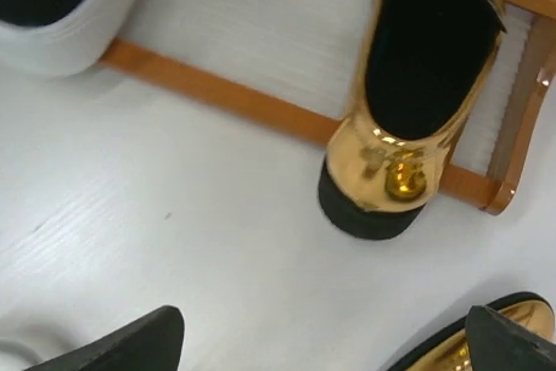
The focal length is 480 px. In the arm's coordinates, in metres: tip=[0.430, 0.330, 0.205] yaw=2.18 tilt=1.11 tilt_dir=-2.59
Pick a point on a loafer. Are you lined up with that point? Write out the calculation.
Loafer: pixel (431, 43)
Spot straight below the gripper: (292, 344)
Error right in the picture ≈ 0.066 m
Error up in the picture ≈ 0.159 m
Picture right, in the arm's axes = (cos(yaw), sin(yaw)) = (cos(2.18), sin(2.18)) = (-0.572, 0.820)
Picture up, in the arm's axes = (-sin(yaw), cos(yaw)) = (-0.820, -0.572)
Move = error right × picture right + error up × picture up = 0.066 × (-0.572, 0.820) + 0.159 × (-0.820, -0.572) = (-0.168, -0.037) m
New position = tip + move = (0.430, 0.330) + (-0.168, -0.037) = (0.262, 0.293) m
Distance to move = √((-0.168)² + (-0.037)²) = 0.172 m
Lined up (within 0.02 m)? 0.172 ≥ 0.02, so no
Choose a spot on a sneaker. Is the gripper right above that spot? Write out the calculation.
Sneaker: pixel (45, 15)
Spot straight below the gripper: (292, 344)
Error right in the picture ≈ -0.150 m
Error up in the picture ≈ 0.179 m
Picture right, in the arm's axes = (cos(yaw), sin(yaw)) = (cos(2.18), sin(2.18)) = (-0.572, 0.820)
Picture up, in the arm's axes = (-sin(yaw), cos(yaw)) = (-0.820, -0.572)
Move = error right × picture right + error up × picture up = -0.150 × (-0.572, 0.820) + 0.179 × (-0.820, -0.572) = (-0.061, -0.225) m
New position = tip + move = (0.430, 0.330) + (-0.061, -0.225) = (0.369, 0.105) m
Distance to move = √((-0.061)² + (-0.225)²) = 0.233 m
Lined up (within 0.02 m)? 0.233 ≥ 0.02, so no
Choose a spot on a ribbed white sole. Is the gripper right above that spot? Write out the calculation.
Ribbed white sole: pixel (61, 49)
Spot straight below the gripper: (292, 344)
Error right in the picture ≈ -0.149 m
Error up in the picture ≈ 0.172 m
Picture right, in the arm's axes = (cos(yaw), sin(yaw)) = (cos(2.18), sin(2.18)) = (-0.572, 0.820)
Picture up, in the arm's axes = (-sin(yaw), cos(yaw)) = (-0.820, -0.572)
Move = error right × picture right + error up × picture up = -0.149 × (-0.572, 0.820) + 0.172 × (-0.820, -0.572) = (-0.056, -0.221) m
New position = tip + move = (0.430, 0.330) + (-0.056, -0.221) = (0.374, 0.109) m
Distance to move = √((-0.056)² + (-0.221)²) = 0.228 m
Lined up (within 0.02 m)? 0.228 ≥ 0.02, so no
